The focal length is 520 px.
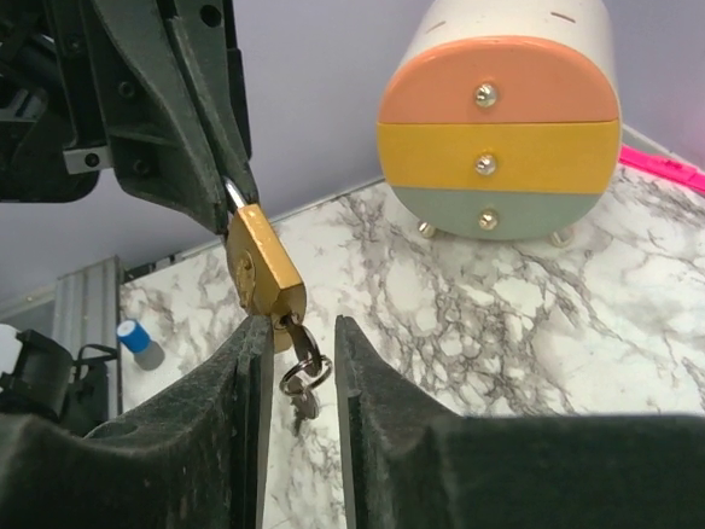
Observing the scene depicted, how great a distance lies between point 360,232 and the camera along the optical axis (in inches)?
27.23

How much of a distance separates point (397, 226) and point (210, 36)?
0.519m

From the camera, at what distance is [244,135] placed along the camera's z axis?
0.233 m

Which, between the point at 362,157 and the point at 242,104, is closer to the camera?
the point at 242,104

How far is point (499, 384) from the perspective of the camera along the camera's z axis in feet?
1.673

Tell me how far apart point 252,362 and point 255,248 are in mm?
47

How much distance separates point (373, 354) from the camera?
0.110 m

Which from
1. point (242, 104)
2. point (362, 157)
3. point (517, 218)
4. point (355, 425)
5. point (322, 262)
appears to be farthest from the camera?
point (362, 157)

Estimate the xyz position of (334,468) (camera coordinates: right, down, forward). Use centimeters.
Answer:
(-1.7, 18.7, 48.3)

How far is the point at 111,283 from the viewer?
723mm

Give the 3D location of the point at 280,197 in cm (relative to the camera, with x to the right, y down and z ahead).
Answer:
(-11.0, -10.1, 78.8)

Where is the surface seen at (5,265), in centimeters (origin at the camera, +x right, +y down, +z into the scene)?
(-49.1, 0.1, 70.7)

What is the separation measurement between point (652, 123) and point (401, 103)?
397mm

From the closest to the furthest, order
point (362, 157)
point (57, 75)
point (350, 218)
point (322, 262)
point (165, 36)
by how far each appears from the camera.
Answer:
point (165, 36) → point (57, 75) → point (322, 262) → point (350, 218) → point (362, 157)

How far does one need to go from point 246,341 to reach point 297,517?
39.8cm

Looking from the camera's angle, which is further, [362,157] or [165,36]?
[362,157]

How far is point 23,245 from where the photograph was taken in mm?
699

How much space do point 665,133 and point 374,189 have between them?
0.381 meters

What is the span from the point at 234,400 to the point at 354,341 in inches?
1.40

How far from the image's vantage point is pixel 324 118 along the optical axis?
0.729 meters

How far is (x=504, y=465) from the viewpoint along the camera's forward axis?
0.109 ft

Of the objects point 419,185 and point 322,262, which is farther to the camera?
point 322,262

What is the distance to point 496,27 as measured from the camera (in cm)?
46.2
